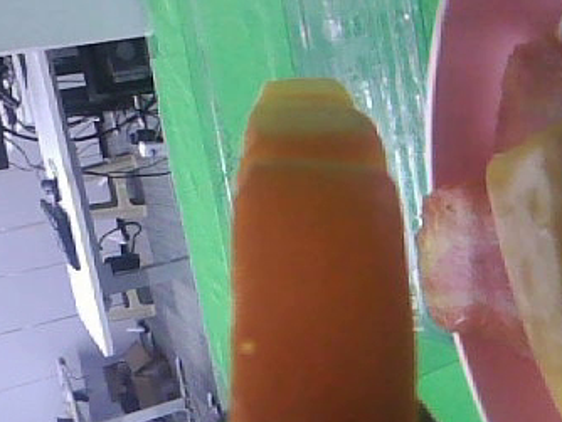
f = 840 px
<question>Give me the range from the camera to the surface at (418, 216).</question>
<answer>Approximately 30.3 centimetres</answer>
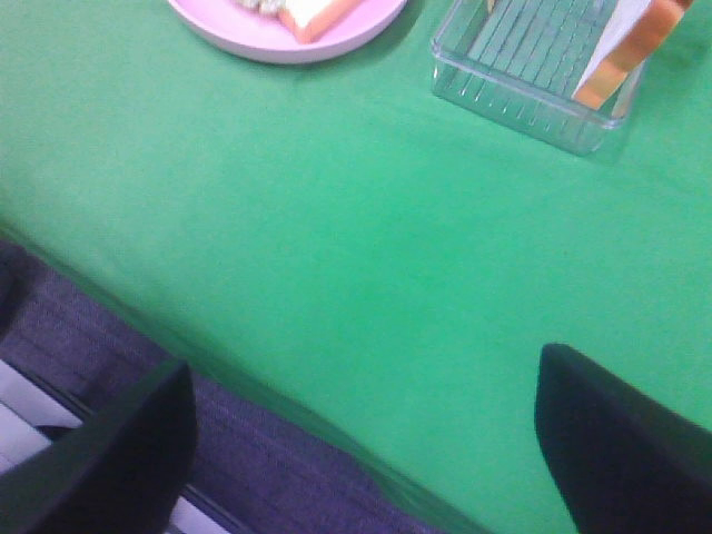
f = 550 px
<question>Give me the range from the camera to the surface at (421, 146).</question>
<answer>Approximately 38.8 centimetres</answer>
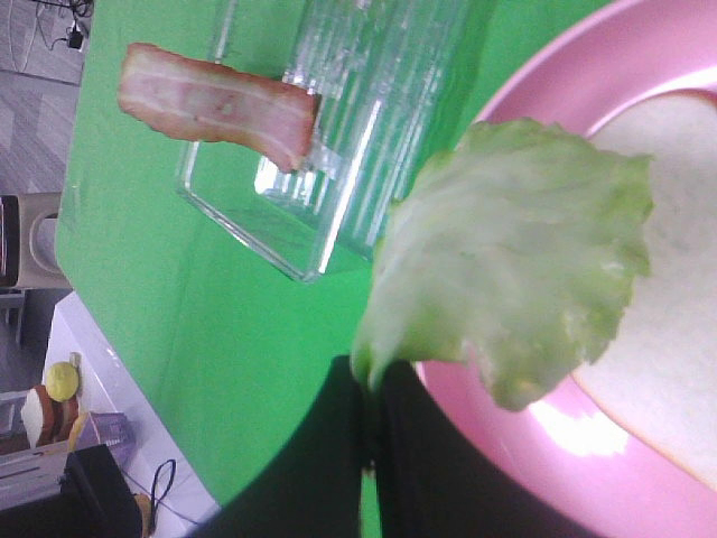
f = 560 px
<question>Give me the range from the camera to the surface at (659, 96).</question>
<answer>Approximately 17.8 centimetres</answer>
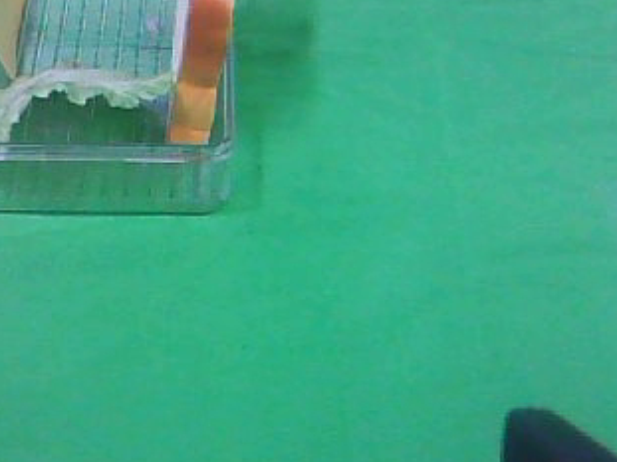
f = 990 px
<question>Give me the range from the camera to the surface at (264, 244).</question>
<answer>Approximately 45.0 centimetres</answer>
